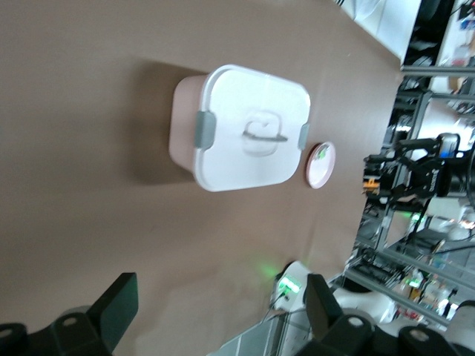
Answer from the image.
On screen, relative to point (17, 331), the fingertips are higher.
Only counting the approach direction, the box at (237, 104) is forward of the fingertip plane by 394 mm.
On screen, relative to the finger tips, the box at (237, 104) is higher.
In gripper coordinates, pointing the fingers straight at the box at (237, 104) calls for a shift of 6 mm right and 173 mm up.
